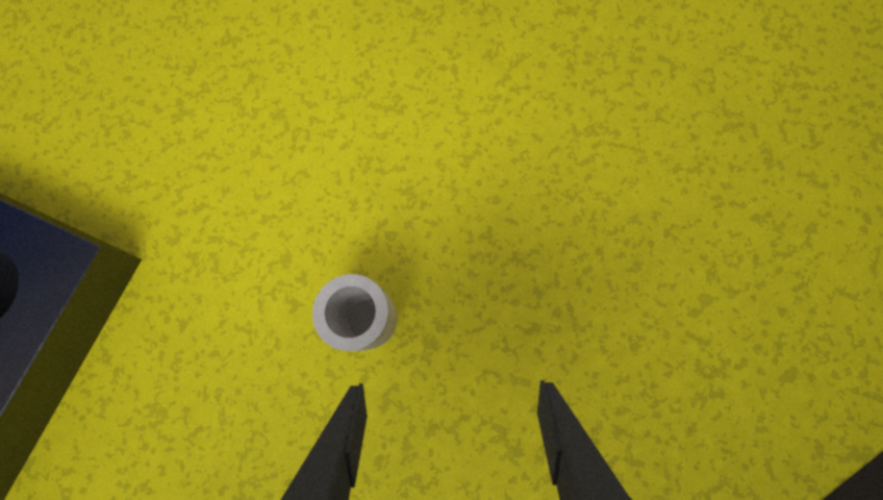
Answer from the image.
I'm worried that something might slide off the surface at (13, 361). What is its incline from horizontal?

0 deg.

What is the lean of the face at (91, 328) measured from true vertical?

0 deg.

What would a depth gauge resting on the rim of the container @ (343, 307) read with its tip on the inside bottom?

0.04 meters.

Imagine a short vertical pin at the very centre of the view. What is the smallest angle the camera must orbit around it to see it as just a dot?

13 deg.

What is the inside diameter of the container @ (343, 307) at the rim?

0.02 meters.

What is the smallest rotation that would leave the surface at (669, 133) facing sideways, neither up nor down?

90 deg.

